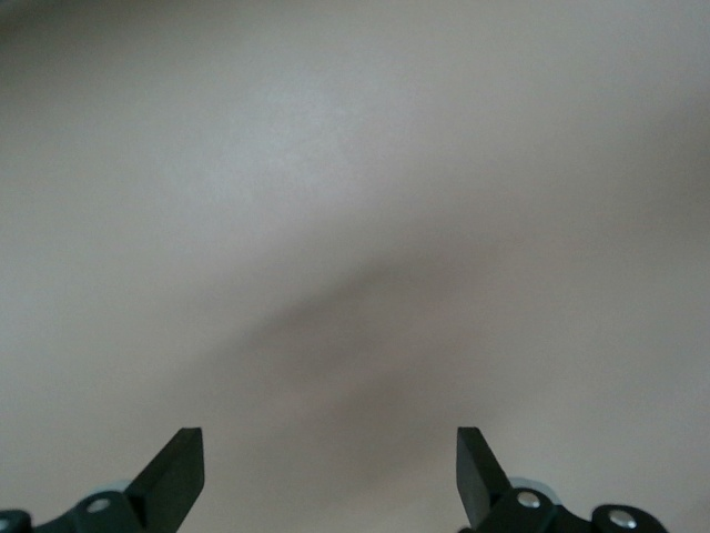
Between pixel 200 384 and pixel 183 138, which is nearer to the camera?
pixel 183 138

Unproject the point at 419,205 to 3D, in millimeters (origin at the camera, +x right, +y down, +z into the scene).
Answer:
(71, -76, 498)

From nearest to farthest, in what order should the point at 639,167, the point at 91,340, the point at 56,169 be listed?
1. the point at 56,169
2. the point at 91,340
3. the point at 639,167

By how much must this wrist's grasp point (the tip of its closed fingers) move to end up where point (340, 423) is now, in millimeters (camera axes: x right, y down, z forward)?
(-13, 130, 378)

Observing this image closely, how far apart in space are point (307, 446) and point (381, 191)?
1.084ft

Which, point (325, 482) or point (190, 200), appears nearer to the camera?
point (190, 200)

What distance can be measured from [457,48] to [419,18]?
52mm

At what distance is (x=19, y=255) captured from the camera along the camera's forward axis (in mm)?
460

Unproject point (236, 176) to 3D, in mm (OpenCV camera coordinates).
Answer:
(-133, -104, 469)

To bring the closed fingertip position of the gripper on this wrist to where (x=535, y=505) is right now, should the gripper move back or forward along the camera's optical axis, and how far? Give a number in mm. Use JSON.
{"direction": "back", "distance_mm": 64}

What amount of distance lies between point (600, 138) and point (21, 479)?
31.48 inches

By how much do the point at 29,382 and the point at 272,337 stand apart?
11.04 inches

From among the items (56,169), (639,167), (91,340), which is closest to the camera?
(56,169)

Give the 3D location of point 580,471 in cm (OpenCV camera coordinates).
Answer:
(31.2, 28.1, 59.8)

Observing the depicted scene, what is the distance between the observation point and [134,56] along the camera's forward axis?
0.435m

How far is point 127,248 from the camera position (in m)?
0.471

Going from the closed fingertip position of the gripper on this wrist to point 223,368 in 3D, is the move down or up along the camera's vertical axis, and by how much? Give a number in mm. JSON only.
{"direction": "down", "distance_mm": 53}

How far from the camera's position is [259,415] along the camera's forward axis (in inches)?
20.79

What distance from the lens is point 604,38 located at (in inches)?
19.05

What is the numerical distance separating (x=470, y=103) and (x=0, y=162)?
0.503m

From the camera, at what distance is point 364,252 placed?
0.502 meters

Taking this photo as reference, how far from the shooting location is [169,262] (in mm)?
479

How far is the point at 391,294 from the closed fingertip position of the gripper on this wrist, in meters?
0.357

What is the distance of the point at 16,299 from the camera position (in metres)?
0.469

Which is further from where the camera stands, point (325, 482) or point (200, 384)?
point (325, 482)

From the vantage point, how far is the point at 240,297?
0.496 metres
